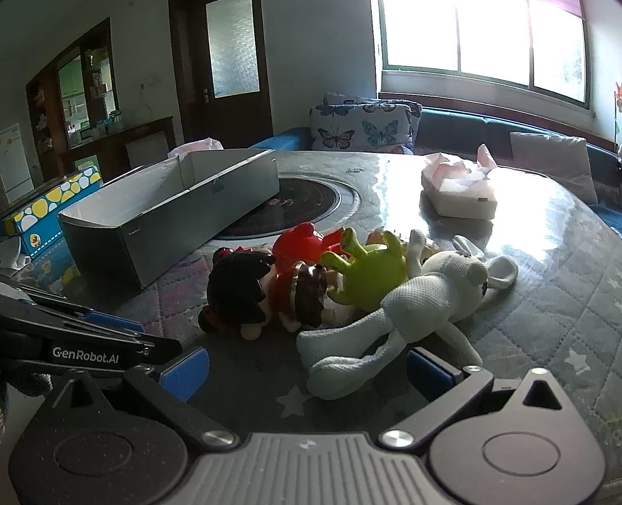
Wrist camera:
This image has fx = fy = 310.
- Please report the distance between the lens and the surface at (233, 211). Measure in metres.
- Roughly 0.38 m
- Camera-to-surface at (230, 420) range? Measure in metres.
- Roughly 0.15 m
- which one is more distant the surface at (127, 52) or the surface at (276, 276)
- The surface at (127, 52)
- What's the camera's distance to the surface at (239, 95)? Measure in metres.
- Roughly 2.28 m
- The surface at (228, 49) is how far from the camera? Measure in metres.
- Roughly 2.22 m
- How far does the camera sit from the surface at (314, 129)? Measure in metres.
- Roughly 1.77 m
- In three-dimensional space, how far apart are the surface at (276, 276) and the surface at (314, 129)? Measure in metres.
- Roughly 1.74 m
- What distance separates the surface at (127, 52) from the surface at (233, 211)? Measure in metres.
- Roughly 3.03 m
